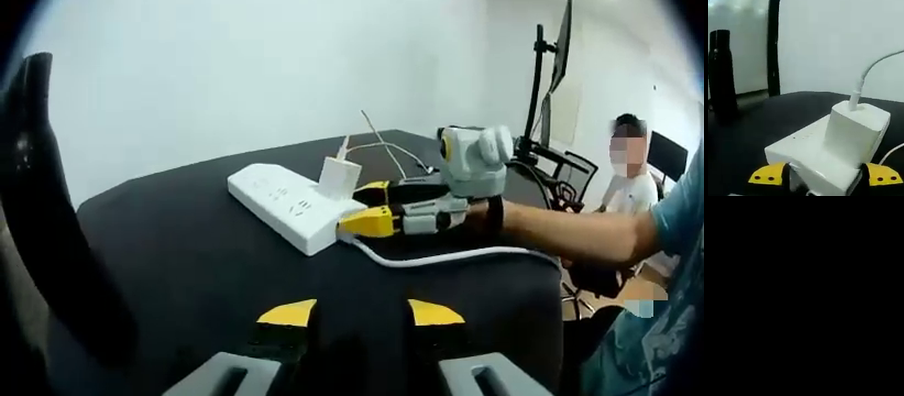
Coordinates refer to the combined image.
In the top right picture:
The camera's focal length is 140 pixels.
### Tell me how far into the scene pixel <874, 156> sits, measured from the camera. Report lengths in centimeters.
15.7 cm

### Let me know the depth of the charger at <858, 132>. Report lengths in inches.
4.0 in

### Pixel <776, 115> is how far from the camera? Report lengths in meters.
0.352 m

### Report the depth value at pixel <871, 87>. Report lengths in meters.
0.469 m

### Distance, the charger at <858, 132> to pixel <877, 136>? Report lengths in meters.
0.015 m

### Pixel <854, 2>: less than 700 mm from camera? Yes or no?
Yes

